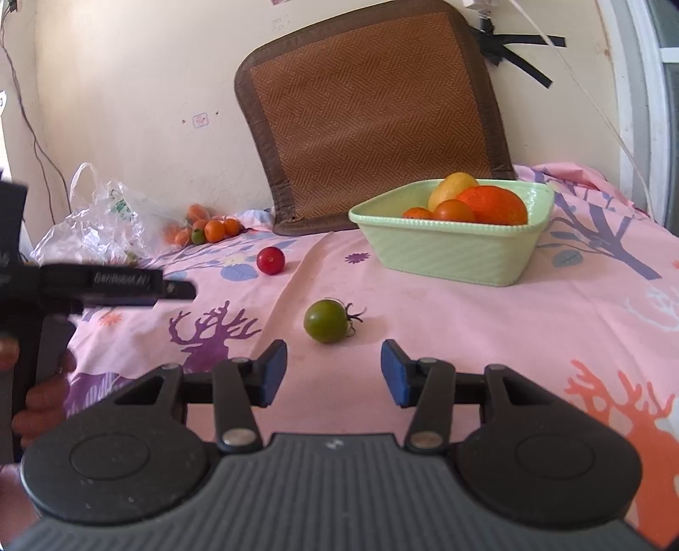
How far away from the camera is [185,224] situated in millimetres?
549

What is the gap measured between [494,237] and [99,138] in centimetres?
79.8

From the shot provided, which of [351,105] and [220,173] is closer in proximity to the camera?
[351,105]

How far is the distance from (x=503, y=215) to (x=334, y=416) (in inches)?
7.39

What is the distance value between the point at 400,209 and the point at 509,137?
0.836ft

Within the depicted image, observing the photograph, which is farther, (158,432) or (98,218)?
(98,218)

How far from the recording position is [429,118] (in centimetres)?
40.5

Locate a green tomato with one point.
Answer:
(327, 321)

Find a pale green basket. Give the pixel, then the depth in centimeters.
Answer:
(450, 250), 22.1 centimeters

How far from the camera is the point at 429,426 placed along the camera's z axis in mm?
61

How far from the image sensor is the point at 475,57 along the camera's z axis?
0.346 meters

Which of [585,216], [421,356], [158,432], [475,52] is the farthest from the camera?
[475,52]

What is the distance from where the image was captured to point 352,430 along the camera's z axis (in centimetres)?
13.9

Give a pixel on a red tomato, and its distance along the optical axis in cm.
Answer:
(270, 260), 31.3 cm

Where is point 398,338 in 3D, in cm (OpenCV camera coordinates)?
(4.1, 4.1, 19.4)

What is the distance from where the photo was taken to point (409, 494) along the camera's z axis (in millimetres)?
42

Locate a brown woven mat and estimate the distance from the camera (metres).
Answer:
(374, 115), 0.427 metres

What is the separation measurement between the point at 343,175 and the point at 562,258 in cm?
34.7

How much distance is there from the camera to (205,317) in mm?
266

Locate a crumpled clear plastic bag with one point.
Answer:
(98, 225)

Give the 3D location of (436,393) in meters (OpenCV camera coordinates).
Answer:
(0.027, 0.031, 0.075)

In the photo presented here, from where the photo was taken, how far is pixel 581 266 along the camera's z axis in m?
0.211
